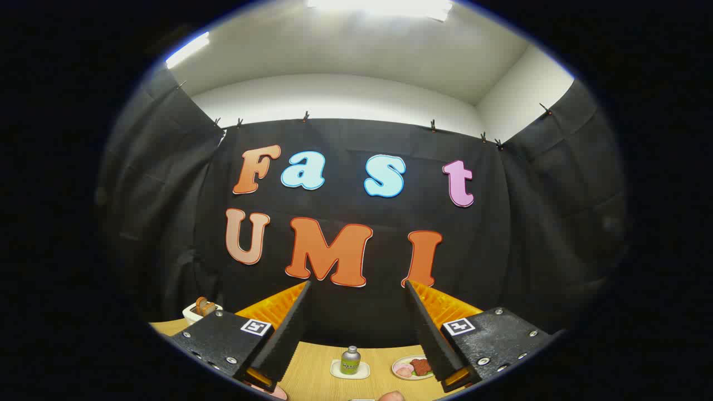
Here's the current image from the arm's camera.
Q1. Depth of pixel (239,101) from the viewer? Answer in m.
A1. 1.127

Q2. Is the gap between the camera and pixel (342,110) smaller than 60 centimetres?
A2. Nope.

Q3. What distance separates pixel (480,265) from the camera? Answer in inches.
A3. 27.7

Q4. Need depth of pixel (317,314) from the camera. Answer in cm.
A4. 67.8

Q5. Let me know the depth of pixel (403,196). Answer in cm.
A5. 79.7

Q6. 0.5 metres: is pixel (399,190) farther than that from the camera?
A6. Yep.

